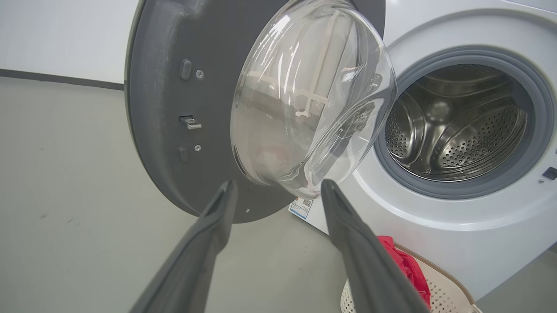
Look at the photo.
**From point (x=509, y=218), how far is point (x=222, y=274) (cm)?**
67.7 centimetres.

**In three-dimensional space, how far apart are point (x=219, y=274) and point (x=457, y=250) (cm)?**
59.4 centimetres.

**How far is point (x=457, y=250) from where the picture was taken (cm)?**
50.9 centimetres.

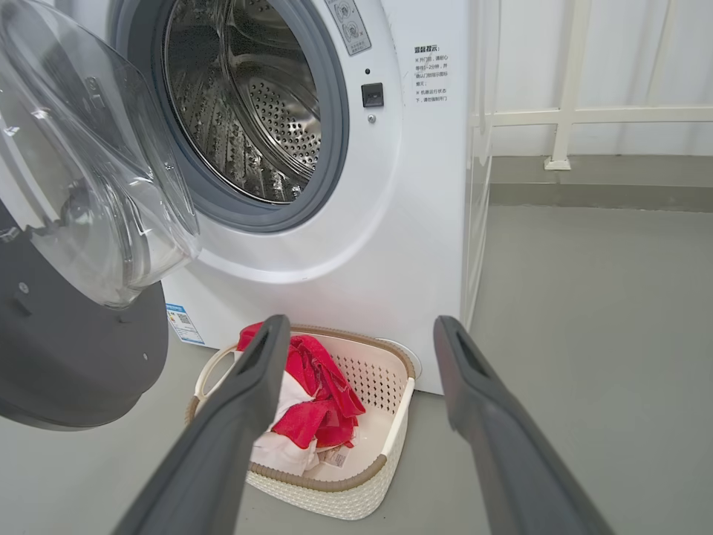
**From point (x=712, y=98), how far is point (x=515, y=189) (cm)?**
56.4 centimetres.

**In three-dimensional space, how far apart are point (x=86, y=476) and point (x=207, y=268) (cm)?**
39.9 centimetres.

**How far is point (x=590, y=410) from where the picture was taken (cm)?**
54.7 centimetres.

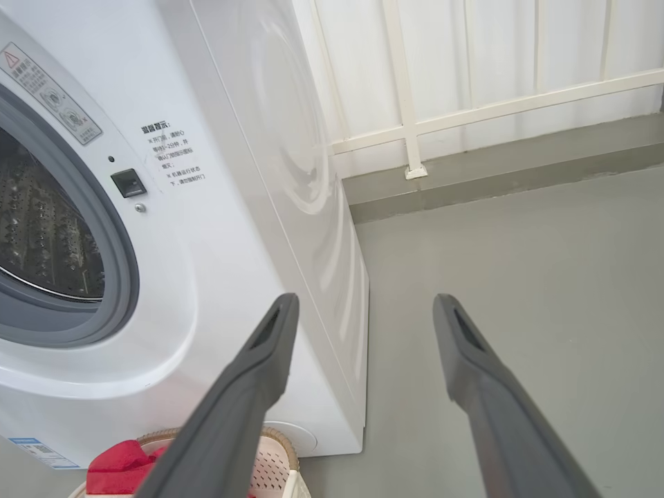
**From point (x=591, y=190), how far is point (x=325, y=369) (cm)?**
97.2 centimetres.

**In three-dimensional space, how far apart are point (x=317, y=379) and point (x=15, y=184) (cm)?**
66.3 centimetres.

**How far is point (x=591, y=190) from where the picture was taken (cm)?**
93.0 centimetres.

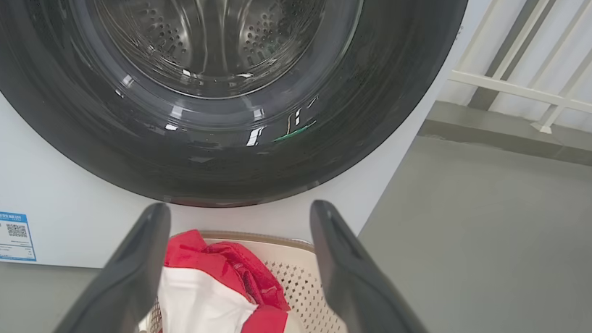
**From point (x=335, y=63), how far is point (x=390, y=89) (cm)?**
7.2 centimetres.

**In three-dimensional space, how far apart are point (x=566, y=124) and point (x=108, y=91) (cm)?**
197.7 centimetres.

**How far is point (x=205, y=324) from where the picture was taken (cm)?**
43.5 centimetres.

